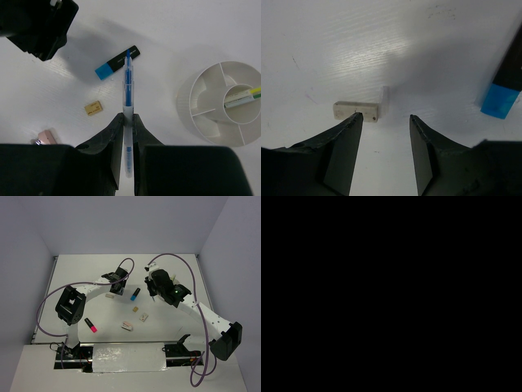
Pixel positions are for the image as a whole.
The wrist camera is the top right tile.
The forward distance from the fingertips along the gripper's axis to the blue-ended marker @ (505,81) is 2.9 cm.
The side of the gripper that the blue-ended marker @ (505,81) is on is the right.
